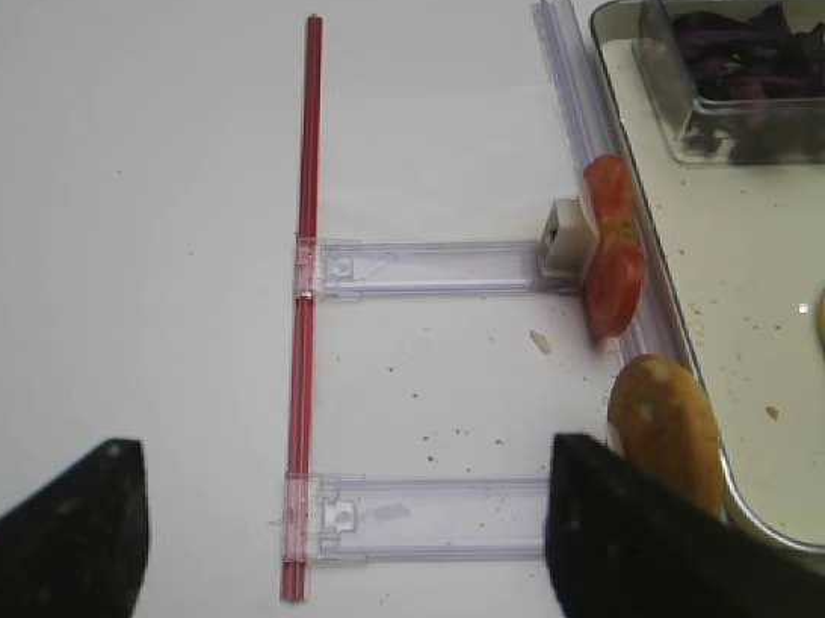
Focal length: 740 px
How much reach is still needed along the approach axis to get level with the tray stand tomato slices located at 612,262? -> 0.231 m forward.
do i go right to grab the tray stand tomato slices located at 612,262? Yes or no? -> Yes
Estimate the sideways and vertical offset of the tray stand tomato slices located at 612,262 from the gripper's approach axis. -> 0.128 m right, 0.033 m down.
